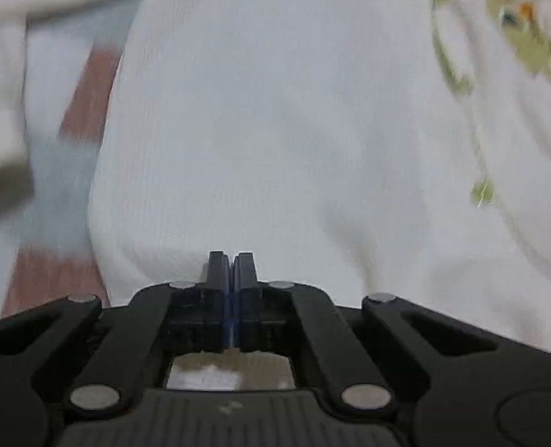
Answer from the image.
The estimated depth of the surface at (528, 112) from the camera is 13.7 inches.
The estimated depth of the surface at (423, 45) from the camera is 12.5 inches.
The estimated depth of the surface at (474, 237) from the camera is 10.5 inches.
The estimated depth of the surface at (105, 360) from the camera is 3.0 inches.
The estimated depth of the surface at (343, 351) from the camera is 3.2 inches.
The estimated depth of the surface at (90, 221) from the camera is 7.7 inches.
